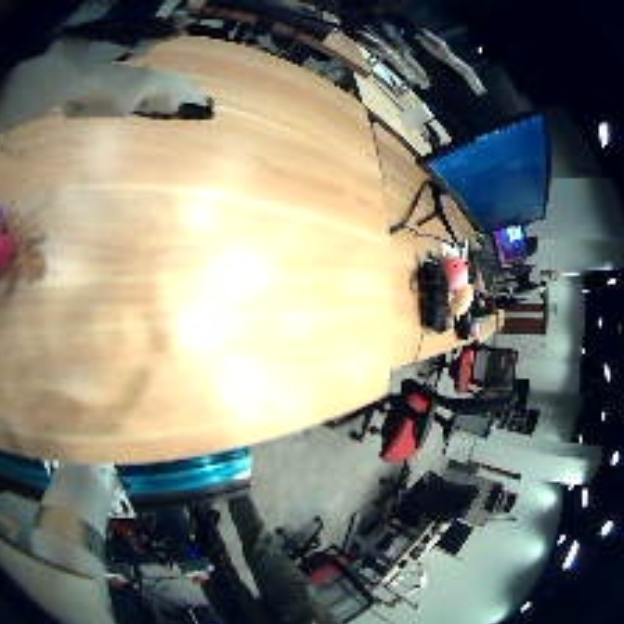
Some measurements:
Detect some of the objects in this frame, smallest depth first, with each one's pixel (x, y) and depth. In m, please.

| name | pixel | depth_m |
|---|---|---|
| pink and white object | [455, 268] | 0.559 |
| red office chair | [405, 427] | 0.853 |

